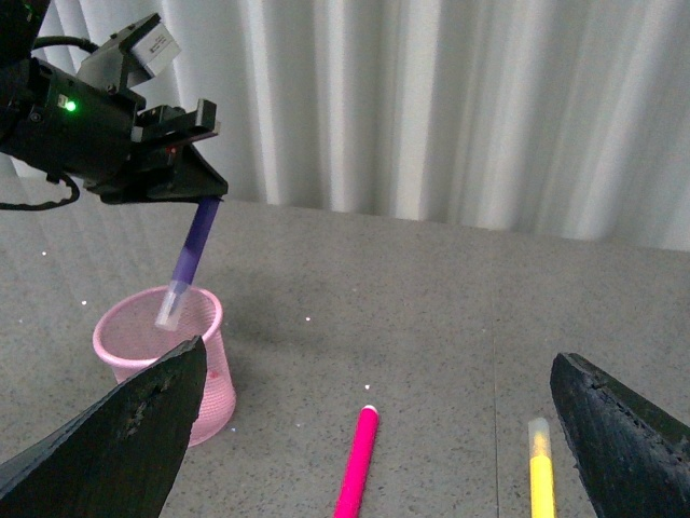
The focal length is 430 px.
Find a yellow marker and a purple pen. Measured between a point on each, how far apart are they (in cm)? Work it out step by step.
Yellow marker: at (540, 441), depth ≈ 32.5 cm
Purple pen: at (190, 256), depth ≈ 31.9 cm
Gap in the image plane ≈ 30.0 cm
Depth gap = 32.5 − 31.9 = 0.6 cm
Total distance = √(gap in the image plane² + depth gap²) = √(30.0² + 0.6²) = 30.0 cm
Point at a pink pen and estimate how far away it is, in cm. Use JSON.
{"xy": [362, 445], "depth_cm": 32.3}
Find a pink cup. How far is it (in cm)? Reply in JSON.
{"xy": [127, 340], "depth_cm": 33.2}
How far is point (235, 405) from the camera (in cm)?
36.5
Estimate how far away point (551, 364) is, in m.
0.41
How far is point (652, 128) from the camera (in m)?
0.55
